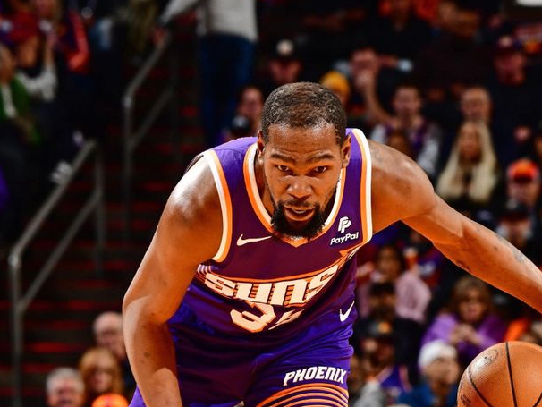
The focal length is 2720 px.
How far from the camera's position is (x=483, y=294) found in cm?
1665

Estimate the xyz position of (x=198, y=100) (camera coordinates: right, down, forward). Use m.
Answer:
(-0.61, -0.87, 22.88)

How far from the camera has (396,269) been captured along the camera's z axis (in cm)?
1767

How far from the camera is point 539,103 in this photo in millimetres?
19775

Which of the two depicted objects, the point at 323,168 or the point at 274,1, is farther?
the point at 274,1

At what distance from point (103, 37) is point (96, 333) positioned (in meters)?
4.73

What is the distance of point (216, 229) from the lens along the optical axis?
27.2ft

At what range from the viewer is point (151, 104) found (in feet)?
75.3

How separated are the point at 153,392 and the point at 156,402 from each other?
0.05 meters

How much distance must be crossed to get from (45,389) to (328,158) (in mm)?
11633

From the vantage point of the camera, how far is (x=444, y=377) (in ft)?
51.3

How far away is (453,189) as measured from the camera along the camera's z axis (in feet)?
60.3

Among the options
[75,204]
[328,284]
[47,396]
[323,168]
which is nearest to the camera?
[323,168]

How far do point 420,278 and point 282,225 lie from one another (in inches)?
386

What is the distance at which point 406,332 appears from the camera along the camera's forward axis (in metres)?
17.1

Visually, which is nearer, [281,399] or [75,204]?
[281,399]

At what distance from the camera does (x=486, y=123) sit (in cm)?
1900

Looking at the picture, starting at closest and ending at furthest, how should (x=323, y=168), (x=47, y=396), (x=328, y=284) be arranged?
(x=323, y=168)
(x=328, y=284)
(x=47, y=396)

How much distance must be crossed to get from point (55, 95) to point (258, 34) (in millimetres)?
2943

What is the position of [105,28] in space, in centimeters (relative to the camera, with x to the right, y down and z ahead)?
(-133, -141, 2188)

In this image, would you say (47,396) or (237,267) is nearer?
(237,267)

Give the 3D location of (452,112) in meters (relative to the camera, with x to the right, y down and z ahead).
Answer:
(1.31, -0.66, 19.61)

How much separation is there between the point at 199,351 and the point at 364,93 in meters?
11.2
